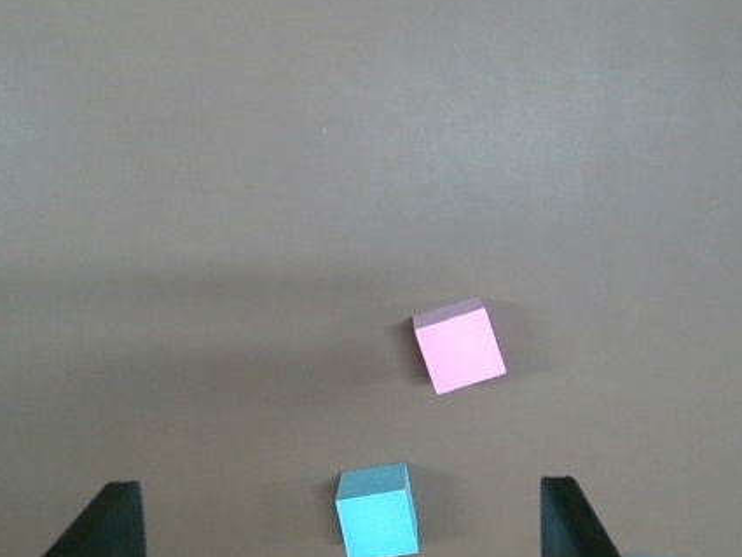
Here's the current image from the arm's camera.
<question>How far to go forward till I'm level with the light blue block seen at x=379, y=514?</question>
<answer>384mm.</answer>
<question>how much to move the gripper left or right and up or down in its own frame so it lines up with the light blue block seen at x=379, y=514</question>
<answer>Right: 7mm; down: 217mm.</answer>
